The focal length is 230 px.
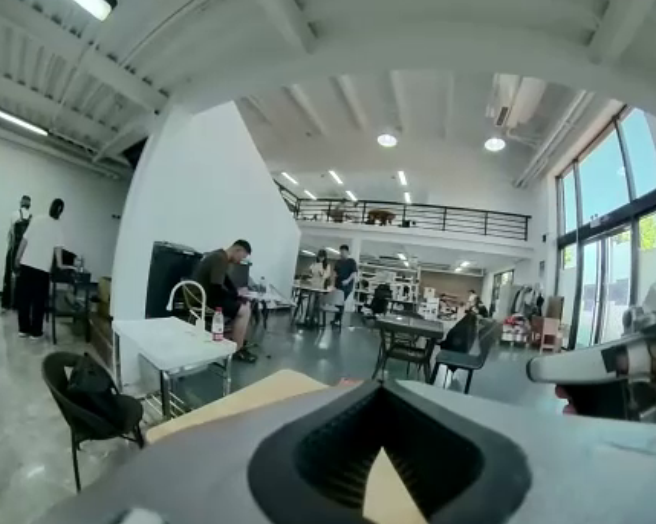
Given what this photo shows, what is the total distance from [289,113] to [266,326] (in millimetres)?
6512

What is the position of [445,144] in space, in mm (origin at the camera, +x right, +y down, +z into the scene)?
(3495, -3714, 6066)

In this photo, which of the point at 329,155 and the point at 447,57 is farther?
the point at 329,155

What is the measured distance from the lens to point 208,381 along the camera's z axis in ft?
5.641

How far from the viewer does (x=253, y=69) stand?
1451mm

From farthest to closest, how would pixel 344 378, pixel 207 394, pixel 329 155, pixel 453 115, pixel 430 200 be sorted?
1. pixel 329 155
2. pixel 430 200
3. pixel 453 115
4. pixel 344 378
5. pixel 207 394

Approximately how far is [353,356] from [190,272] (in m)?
2.178

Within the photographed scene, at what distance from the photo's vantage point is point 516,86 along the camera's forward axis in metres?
2.763

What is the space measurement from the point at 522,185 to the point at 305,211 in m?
7.115

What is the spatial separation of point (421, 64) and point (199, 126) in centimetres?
273.2

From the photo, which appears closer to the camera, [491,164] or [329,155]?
[491,164]

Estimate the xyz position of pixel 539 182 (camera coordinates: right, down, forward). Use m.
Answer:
(5.546, -2.241, 4.432)

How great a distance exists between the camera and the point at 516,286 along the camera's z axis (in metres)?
4.754

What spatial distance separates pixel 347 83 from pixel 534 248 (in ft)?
21.975

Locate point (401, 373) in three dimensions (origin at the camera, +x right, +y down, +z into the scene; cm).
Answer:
(77.5, 124.6, 230.3)

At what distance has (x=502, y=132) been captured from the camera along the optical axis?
4300mm

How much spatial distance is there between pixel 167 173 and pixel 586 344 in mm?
6755

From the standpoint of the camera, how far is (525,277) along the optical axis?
4.918 metres

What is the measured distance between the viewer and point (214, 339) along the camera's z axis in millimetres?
1265

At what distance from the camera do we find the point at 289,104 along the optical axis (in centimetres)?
637.9

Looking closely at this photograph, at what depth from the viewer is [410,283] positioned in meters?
5.916

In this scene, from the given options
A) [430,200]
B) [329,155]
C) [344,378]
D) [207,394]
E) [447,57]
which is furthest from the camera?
[329,155]
